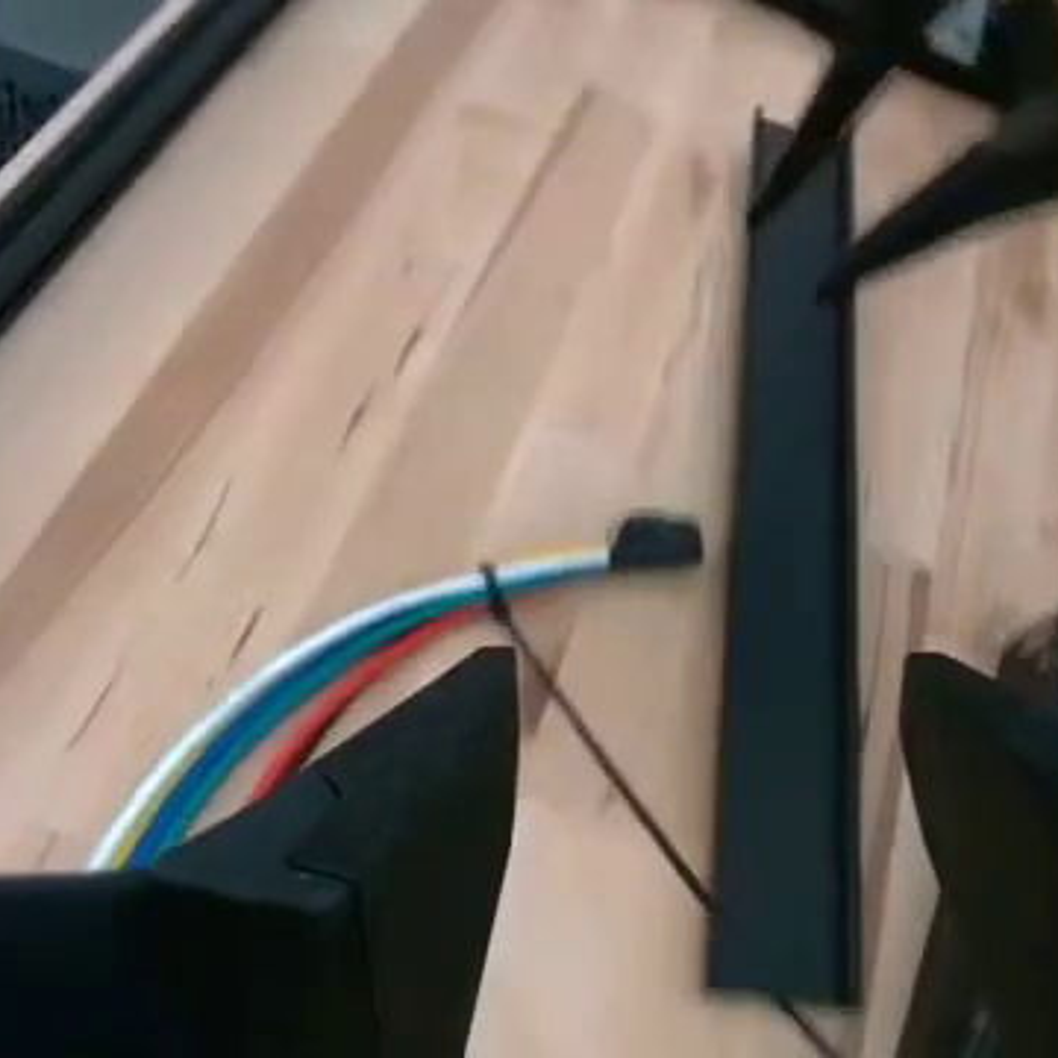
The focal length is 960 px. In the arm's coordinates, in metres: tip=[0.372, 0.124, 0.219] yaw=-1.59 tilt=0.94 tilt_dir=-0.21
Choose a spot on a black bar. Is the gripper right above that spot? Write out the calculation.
Black bar: pixel (783, 938)
Where the gripper would land: (487, 972)
Error right in the picture ≈ 0.096 m
Error up in the picture ≈ 0.014 m
Picture right, in the arm's axes = (cos(yaw), sin(yaw)) = (cos(-1.59), sin(-1.59)) = (-0.019, -1.000)
Picture up, in the arm's axes = (-sin(yaw), cos(yaw)) = (1.000, -0.019)
Move = error right × picture right + error up × picture up = 0.096 × (-0.019, -1.000) + 0.014 × (1.000, -0.019) = (0.012, -0.096) m
New position = tip + move = (0.372, 0.124) + (0.012, -0.096) = (0.384, 0.028) m
Distance to move = √(0.012² + (-0.096)²) = 0.097 m
Lined up (within 0.02 m)? 0.097 ≥ 0.02, so no
